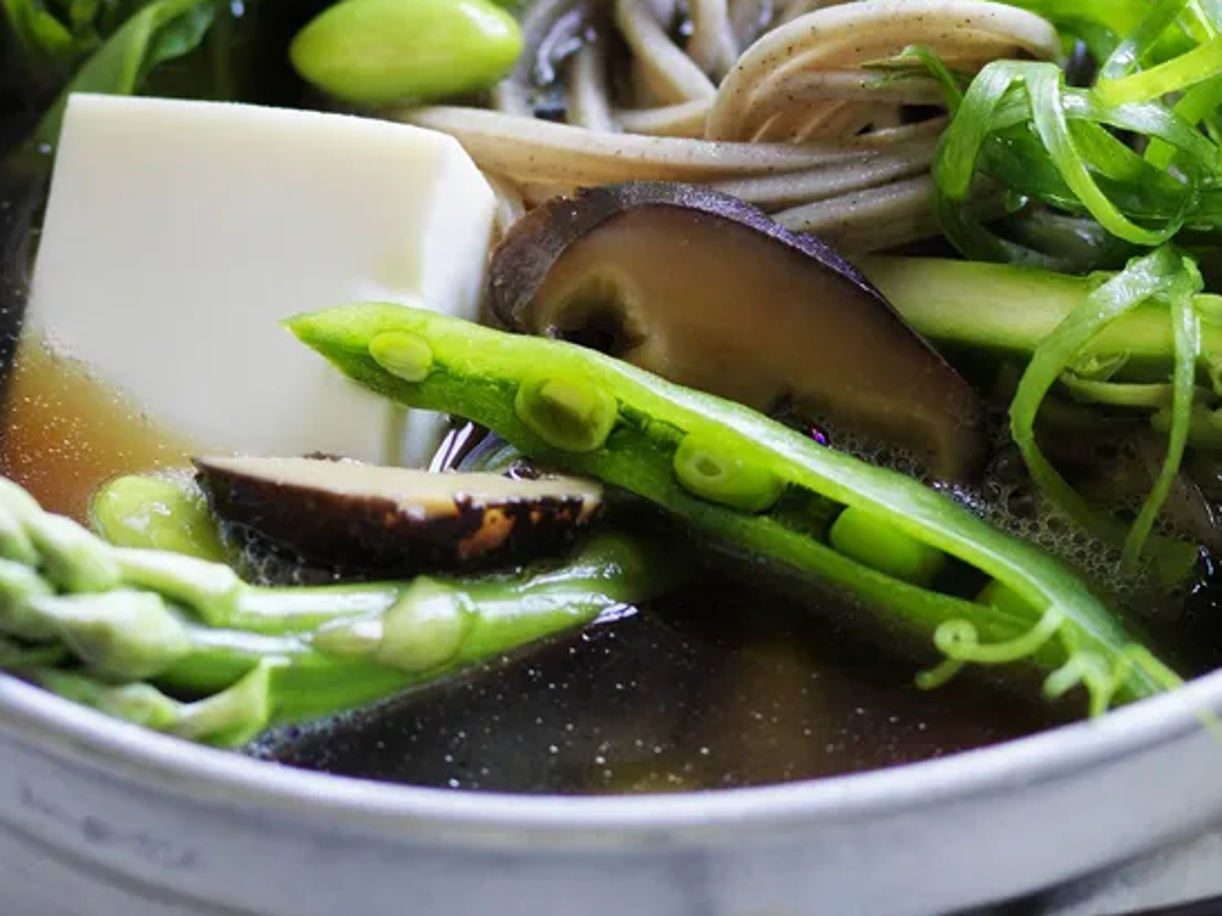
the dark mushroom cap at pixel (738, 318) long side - 1.4 inches.
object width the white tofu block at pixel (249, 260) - 1.3 inches.
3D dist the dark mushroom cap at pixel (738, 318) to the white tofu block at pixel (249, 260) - 1.5 inches.
